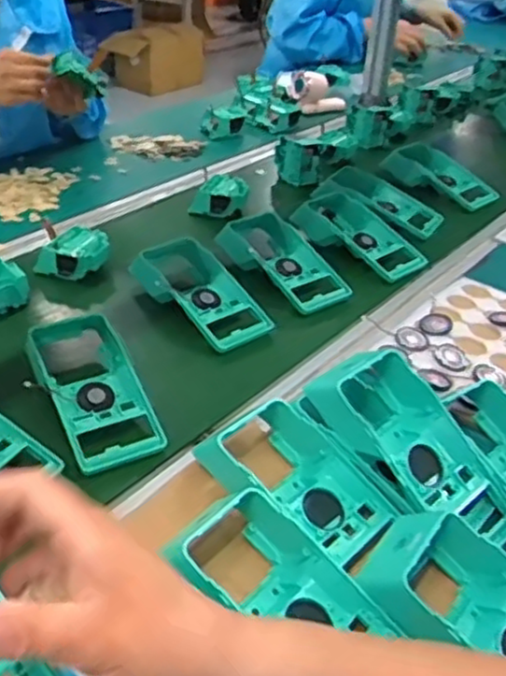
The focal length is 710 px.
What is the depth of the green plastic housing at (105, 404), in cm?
68.2
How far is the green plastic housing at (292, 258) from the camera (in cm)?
91.2
